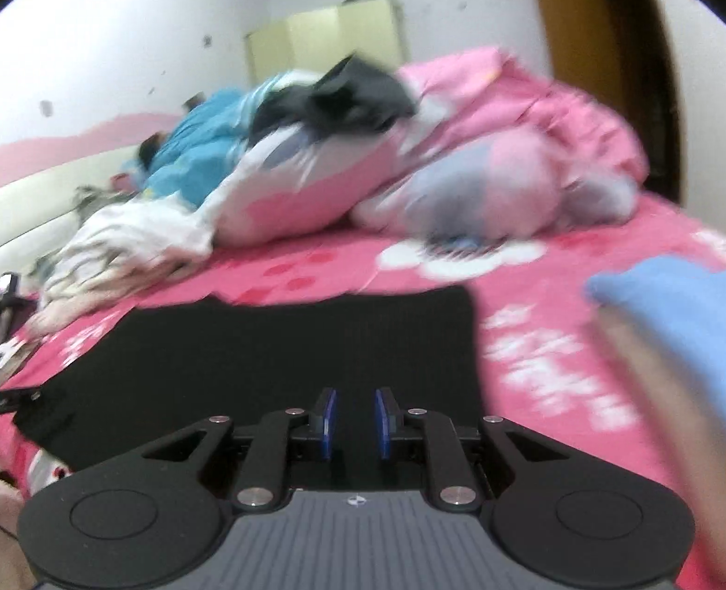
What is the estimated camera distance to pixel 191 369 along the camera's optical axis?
0.938ft

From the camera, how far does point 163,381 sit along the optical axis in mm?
273

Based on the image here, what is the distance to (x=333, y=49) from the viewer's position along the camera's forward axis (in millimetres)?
1783

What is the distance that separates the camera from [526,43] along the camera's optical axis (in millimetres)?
1731

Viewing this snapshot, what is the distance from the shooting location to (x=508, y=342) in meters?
0.25

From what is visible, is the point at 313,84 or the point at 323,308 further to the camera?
the point at 313,84

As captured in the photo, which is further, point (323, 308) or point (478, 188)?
point (478, 188)

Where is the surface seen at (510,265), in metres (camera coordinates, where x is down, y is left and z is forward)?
(-0.035, -0.171, 0.380)

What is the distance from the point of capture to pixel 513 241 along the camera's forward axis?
45.3cm

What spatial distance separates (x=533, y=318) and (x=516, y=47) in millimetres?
2458

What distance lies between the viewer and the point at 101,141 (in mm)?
1038

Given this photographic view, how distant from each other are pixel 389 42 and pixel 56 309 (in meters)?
2.14

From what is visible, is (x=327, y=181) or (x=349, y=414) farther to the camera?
(x=327, y=181)

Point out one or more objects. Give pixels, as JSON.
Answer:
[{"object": "pale blue cloth", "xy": [672, 311]}]

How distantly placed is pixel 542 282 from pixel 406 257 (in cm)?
18.8

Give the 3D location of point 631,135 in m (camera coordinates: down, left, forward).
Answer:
(-0.451, -0.736, 0.672)

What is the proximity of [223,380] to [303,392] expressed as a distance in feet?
0.30

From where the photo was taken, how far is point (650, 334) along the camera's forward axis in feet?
0.51
